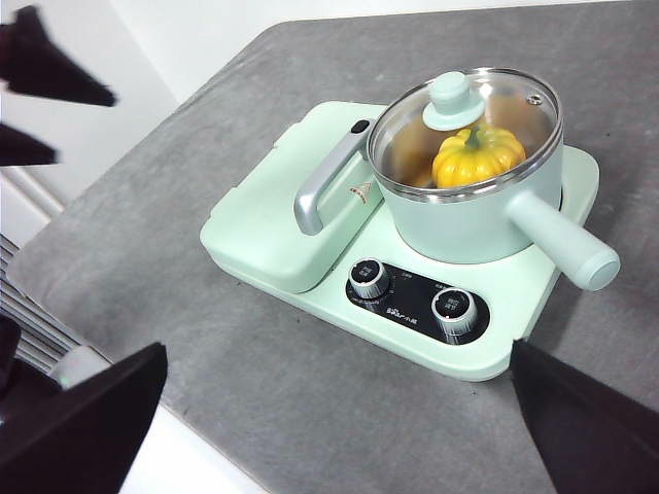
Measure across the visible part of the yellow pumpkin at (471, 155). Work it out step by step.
Physical size ~ 7.5 cm
Edge pixels: (433, 167), (517, 141)
Size in pixels = sqrt((517 - 433)**2 + (167 - 141)**2) = 88 px
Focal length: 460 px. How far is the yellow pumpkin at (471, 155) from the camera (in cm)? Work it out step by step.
Distance = focal length * physical size / size in pixels = 460 * 7.5 / 88 = 39.2 cm
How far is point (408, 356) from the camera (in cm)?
37.9
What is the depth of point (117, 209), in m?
0.778
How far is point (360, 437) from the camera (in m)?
0.393
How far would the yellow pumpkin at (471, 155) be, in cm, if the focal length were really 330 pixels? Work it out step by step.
Distance = focal length * physical size / size in pixels = 330 * 7.5 / 88 = 28.1 cm
